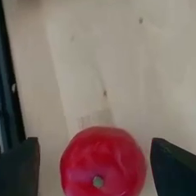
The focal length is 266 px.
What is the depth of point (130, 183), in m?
0.183
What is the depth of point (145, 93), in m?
0.235
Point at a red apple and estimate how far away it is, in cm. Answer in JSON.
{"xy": [102, 171], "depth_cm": 18.4}
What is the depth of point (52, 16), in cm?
28.6
